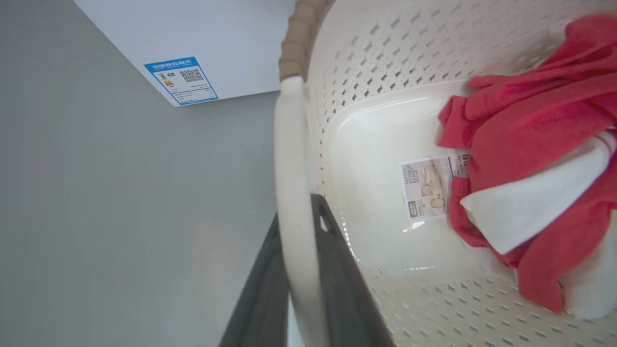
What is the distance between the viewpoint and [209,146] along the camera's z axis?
0.372m

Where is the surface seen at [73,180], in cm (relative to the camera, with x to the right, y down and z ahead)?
(-36.7, 2.4, 35.1)

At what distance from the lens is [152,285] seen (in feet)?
1.060

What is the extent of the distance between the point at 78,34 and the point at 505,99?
65.7 cm

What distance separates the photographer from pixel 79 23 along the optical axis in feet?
1.350

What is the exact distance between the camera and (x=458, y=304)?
0.677 ft

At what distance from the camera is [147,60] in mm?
271

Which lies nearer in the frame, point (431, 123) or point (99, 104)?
point (431, 123)

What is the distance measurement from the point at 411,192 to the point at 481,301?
0.379ft

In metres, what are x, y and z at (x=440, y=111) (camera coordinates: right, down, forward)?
(0.140, -0.058, 0.242)

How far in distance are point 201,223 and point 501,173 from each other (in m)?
0.362

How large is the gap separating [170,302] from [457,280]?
36.5 centimetres

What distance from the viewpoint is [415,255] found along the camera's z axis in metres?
0.241

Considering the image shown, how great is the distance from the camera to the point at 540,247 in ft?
0.532

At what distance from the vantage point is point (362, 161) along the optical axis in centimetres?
23.8

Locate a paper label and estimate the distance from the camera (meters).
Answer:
(429,188), 0.245 meters

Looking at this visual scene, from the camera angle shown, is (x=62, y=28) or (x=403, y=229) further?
(x=62, y=28)

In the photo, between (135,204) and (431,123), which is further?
(135,204)
